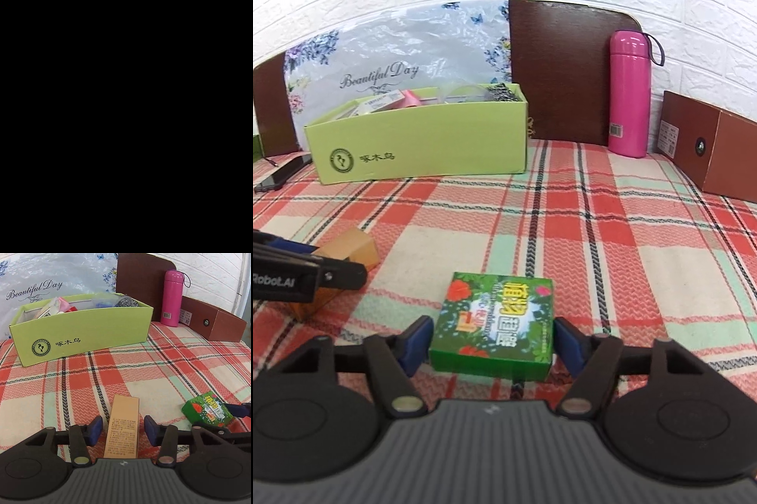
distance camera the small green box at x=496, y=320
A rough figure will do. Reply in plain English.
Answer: The estimated depth of the small green box at x=496, y=320 from the camera is 5 inches.
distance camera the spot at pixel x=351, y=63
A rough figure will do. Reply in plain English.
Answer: The estimated depth of the spot at pixel x=351, y=63 from the camera is 15 inches.
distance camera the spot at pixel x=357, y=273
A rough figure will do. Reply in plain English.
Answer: The estimated depth of the spot at pixel x=357, y=273 from the camera is 6 inches.
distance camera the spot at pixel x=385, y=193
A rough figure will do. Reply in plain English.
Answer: The estimated depth of the spot at pixel x=385, y=193 from the camera is 12 inches.
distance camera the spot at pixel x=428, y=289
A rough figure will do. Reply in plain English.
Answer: The estimated depth of the spot at pixel x=428, y=289 from the camera is 8 inches.
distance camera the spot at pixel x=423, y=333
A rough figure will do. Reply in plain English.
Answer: The estimated depth of the spot at pixel x=423, y=333 from the camera is 5 inches.
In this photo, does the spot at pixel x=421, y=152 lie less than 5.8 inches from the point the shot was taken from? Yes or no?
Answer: no
